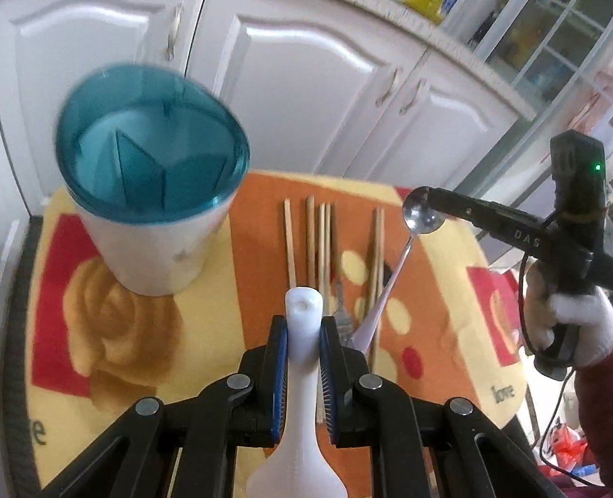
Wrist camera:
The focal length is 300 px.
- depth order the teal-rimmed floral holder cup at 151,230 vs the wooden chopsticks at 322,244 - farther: wooden chopsticks
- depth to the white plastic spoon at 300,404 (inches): 4.4
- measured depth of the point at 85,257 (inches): 8.2
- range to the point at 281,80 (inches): 20.3
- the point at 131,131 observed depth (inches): 7.0
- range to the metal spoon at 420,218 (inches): 9.8
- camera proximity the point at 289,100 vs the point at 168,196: point at 168,196
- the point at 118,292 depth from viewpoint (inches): 8.2
